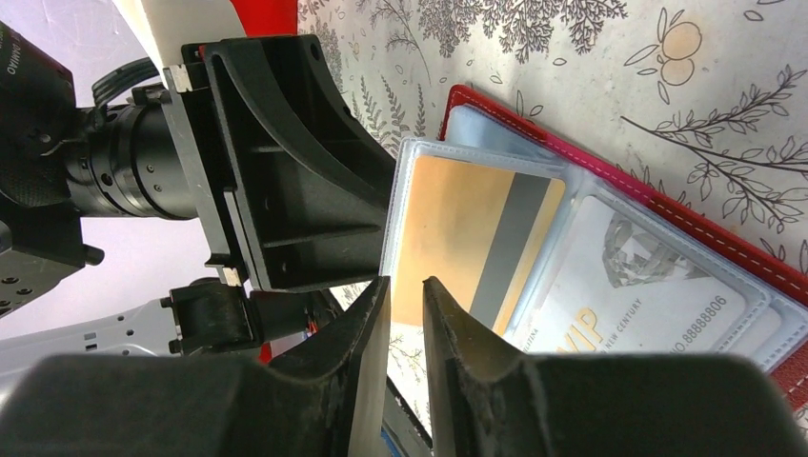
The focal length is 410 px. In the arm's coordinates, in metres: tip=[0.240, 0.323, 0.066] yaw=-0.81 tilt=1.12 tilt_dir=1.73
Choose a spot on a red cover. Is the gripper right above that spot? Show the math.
Red cover: at (725, 243)
Going straight down, the gripper lands at: (464, 267)
Error right in the image ≈ 0.071 m
Error up in the image ≈ 0.027 m
Image right, in the arm's axes = (cos(yaw), sin(yaw)) = (cos(-0.81), sin(-0.81)) = (0.689, -0.724)
Image up, in the arm's axes = (-sin(yaw), cos(yaw)) = (0.724, 0.689)
Move = error right × image right + error up × image up = 0.071 × (0.689, -0.724) + 0.027 × (0.724, 0.689) = (0.068, -0.033) m
Goal = tip + move = (0.240, 0.323) + (0.068, -0.033) = (0.308, 0.290) m
Distance to move = √(0.068² + (-0.033)²) = 0.076 m
Lined up (within 0.02 m)? 0.076 ≥ 0.02, so no
